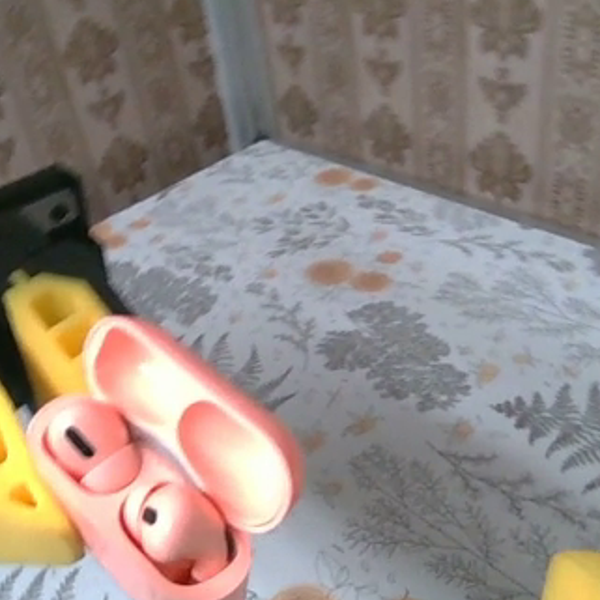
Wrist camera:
(1) If the photo were flipped horizontally, which side would the earbud @ (x=86, y=440) be on, left or right?
Solution: Right.
(2) If the image centre were the origin and the x-axis pointed right, would the earbud @ (x=86, y=440)'s x value be positive or negative?
Solution: Negative.
